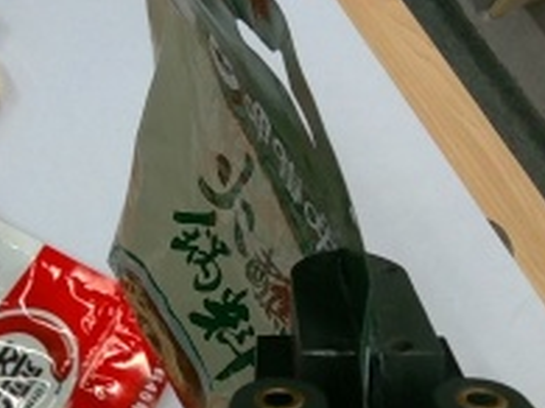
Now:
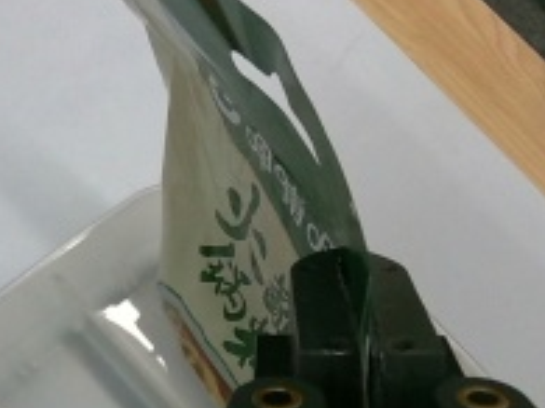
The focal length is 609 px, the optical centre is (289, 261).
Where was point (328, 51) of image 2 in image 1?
[505, 308]
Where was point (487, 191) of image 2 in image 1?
out of view
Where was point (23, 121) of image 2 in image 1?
hidden
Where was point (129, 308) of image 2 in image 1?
out of view
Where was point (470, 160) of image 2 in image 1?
out of view
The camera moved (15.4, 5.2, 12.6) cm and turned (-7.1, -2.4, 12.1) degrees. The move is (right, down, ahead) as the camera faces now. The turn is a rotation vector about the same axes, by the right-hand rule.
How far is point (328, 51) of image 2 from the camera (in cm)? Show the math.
Match in image 1: (505, 308)
Lens distortion: small
Without the rotation = (505, 308) rotated by (7.1, 2.4, -12.1) degrees = (532, 183)
Shift in x = 532 - 328 = 204 px
Pixels from centre = 532 - 289 = 243 px
Depth = (focal length * move right - pixels from centre * move ahead) / shift = (609 * 15.4 - 243 * 12.6) / 204 = (9378.6 - 3061.8) / 204 = 6316.8 / 204 = 31.0 cm
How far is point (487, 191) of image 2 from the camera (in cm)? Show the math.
Match in image 1: out of view, so can't triangulate
Estimated depth: about 30.3 cm
